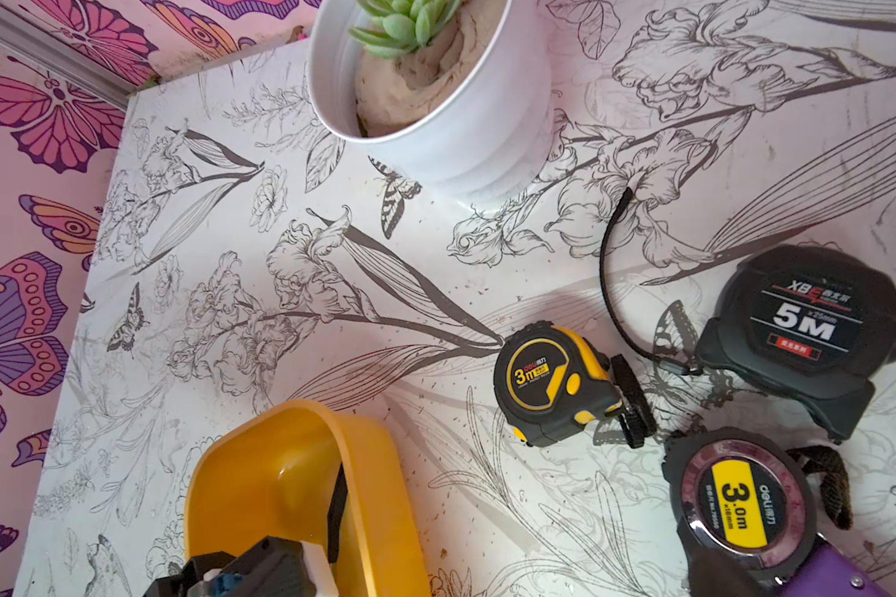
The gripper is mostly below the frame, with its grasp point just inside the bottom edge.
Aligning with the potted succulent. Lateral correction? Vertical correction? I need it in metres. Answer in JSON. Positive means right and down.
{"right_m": -0.036, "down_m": -0.111}

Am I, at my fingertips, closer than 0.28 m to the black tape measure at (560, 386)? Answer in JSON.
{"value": true}

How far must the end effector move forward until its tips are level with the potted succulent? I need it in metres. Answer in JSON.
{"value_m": 0.185}

